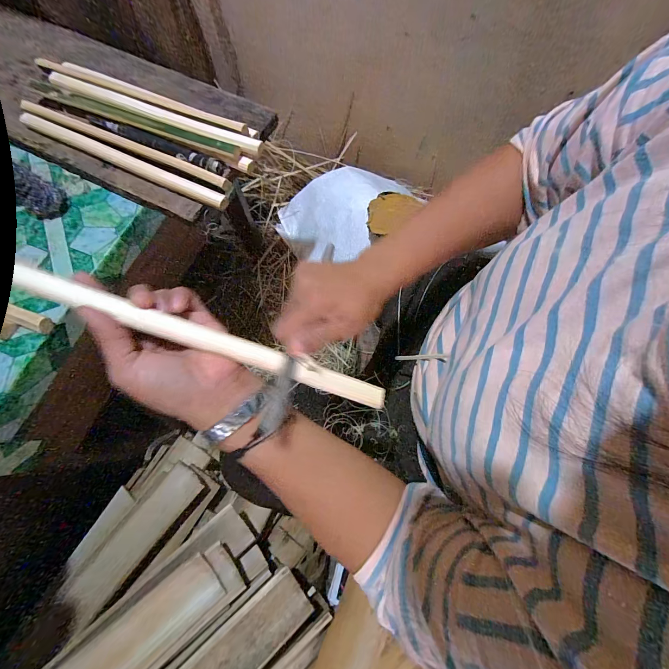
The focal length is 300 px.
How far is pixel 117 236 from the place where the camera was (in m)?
0.390

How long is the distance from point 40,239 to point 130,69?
309 mm

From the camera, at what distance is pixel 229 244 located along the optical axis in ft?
2.470

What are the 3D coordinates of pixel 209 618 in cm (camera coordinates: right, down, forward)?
(-16.2, 37.0, 39.5)

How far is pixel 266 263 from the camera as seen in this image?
77.4cm

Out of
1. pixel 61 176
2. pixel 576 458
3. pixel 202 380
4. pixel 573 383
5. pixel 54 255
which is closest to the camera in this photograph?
pixel 576 458

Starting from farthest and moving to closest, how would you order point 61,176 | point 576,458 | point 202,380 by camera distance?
point 61,176
point 202,380
point 576,458

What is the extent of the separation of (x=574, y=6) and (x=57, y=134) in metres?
0.850

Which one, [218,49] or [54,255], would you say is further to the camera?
[218,49]

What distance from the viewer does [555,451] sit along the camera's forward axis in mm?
162

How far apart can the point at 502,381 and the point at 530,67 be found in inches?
29.67

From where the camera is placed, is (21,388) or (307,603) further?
(307,603)

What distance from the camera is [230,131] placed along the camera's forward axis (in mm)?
387

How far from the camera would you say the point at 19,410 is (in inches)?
13.49

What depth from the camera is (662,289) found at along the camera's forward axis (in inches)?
6.22

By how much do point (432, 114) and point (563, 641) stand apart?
0.848m

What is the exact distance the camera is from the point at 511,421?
0.194 metres

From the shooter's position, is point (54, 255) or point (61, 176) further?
point (61, 176)

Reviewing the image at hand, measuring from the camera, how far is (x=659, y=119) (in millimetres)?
188

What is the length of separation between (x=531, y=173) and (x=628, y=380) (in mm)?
227

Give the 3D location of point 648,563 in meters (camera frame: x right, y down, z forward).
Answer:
(0.123, 0.090, 0.119)

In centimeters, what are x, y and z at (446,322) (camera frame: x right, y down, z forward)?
(12.5, -1.4, 34.0)

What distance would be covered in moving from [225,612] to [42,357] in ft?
1.301
